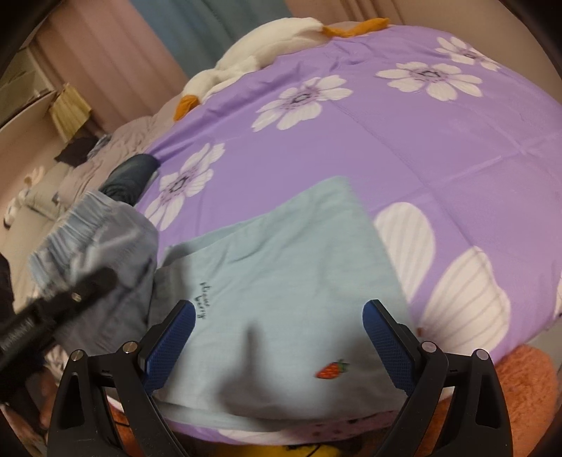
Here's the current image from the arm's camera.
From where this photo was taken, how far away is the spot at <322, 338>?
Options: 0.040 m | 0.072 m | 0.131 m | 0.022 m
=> 0.131 m
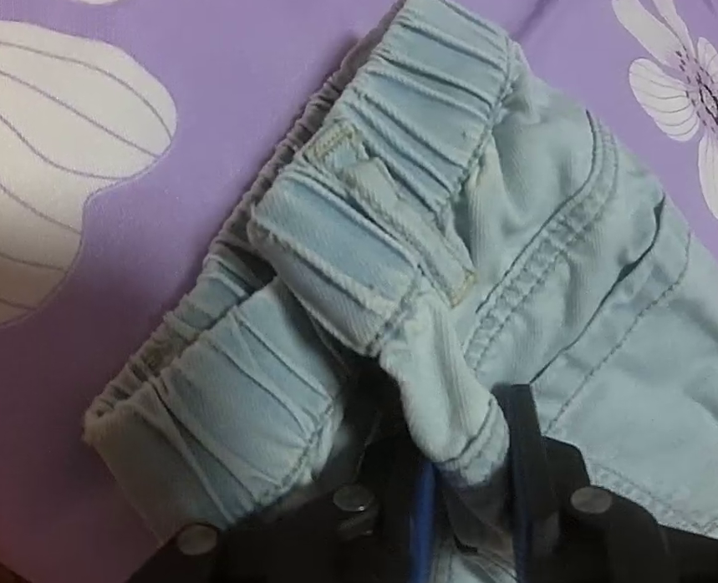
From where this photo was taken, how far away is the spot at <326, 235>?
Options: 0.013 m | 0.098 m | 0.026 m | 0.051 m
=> 0.098 m
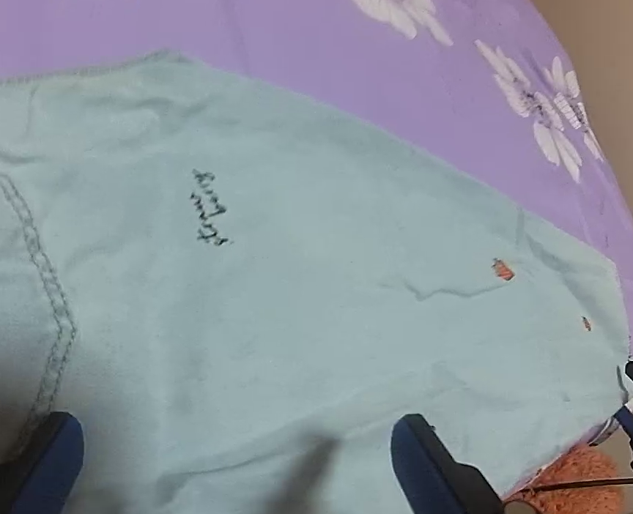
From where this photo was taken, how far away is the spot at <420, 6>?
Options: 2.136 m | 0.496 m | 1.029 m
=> 0.496 m
